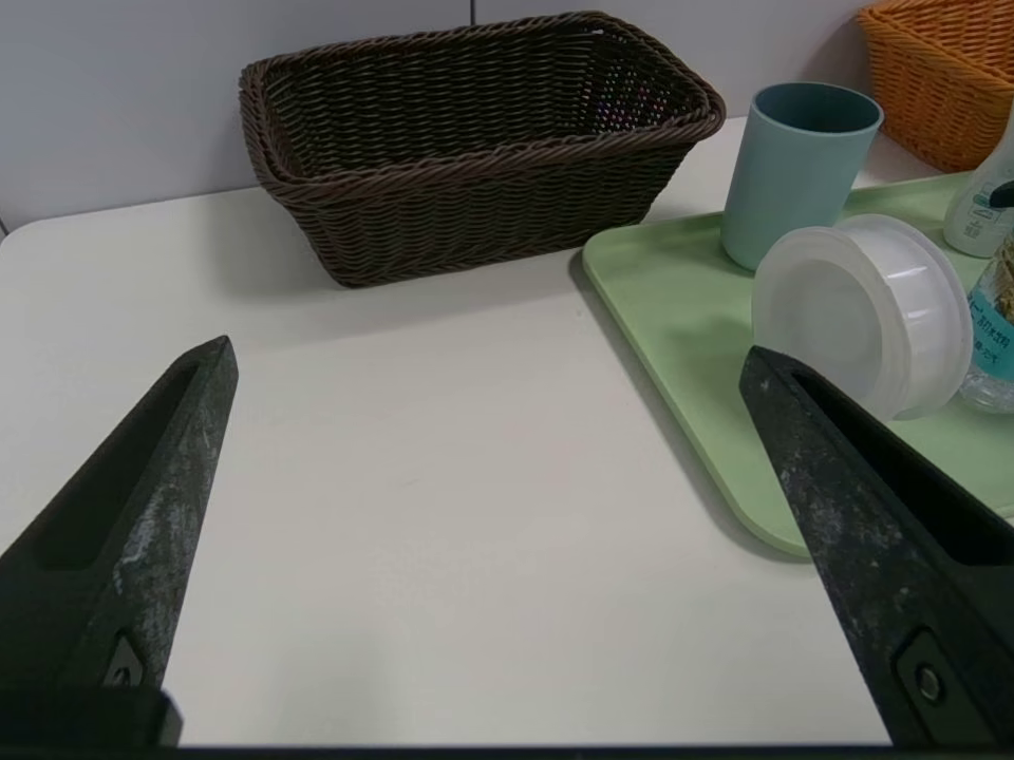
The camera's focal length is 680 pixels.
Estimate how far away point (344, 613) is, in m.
0.304
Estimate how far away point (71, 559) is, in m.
0.075
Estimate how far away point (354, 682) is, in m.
0.282
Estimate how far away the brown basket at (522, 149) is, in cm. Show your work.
Physical size ≈ 28.8 cm
Edges: (259, 180), (722, 100)
Apparent size = √((722 − 259)² + (180 − 100)²) = 470 px
Distance from the camera = focal length × physical size / apparent size = 680 × 28.8 / 470 = 41.7 cm
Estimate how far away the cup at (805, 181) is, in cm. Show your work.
Physical size ≈ 6.8 cm
Edges: (739, 153), (846, 199)
Apparent size = √((846 − 739)² + (199 − 153)²) = 116 px
Distance from the camera = focal length × physical size / apparent size = 680 × 6.8 / 116 = 39.9 cm
